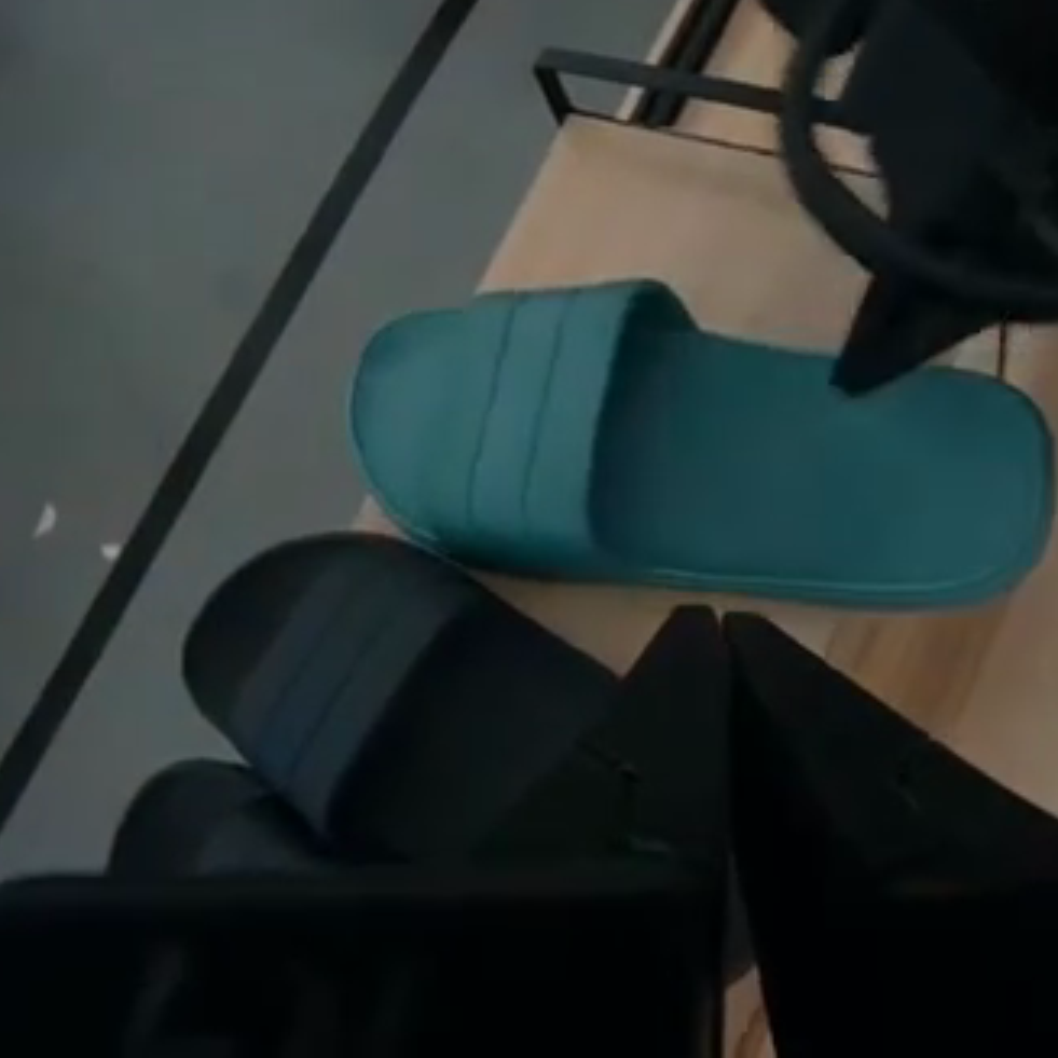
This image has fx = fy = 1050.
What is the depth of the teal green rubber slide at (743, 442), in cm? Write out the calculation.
Real size ~ 24.4 cm
Opposite edges: (350, 407), (1049, 470)
Size in the image = sqrt((1049 - 350)**2 + (470 - 407)**2) = 702 px
Distance from the camera = focal length * real size / size in the image = 1050 * 24.4 / 702 = 36.5 cm
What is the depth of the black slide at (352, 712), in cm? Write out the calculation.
Real size ~ 9.3 cm
Opposite edges: (278, 791), (477, 582)
Size in the image = sqrt((477 - 278)**2 + (791 - 582)**2) = 289 px
Distance from the camera = focal length * real size / size in the image = 1050 * 9.3 / 289 = 33.8 cm
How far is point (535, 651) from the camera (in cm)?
35.0
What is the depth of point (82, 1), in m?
2.280
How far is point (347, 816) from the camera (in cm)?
32.8
